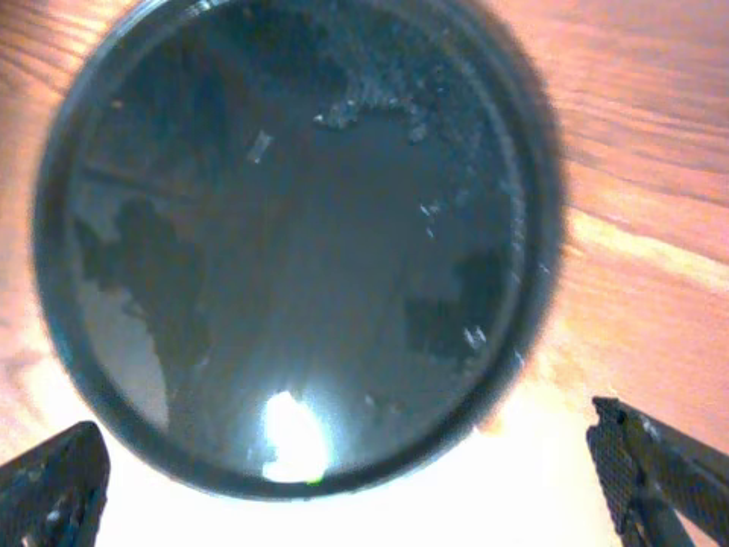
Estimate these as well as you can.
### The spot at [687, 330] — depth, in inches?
11.5

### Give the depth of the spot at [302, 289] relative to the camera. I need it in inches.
13.3

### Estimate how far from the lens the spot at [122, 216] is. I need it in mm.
369

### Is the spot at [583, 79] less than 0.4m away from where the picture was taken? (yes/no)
yes

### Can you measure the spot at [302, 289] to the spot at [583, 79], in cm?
22.0

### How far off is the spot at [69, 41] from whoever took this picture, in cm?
38.4

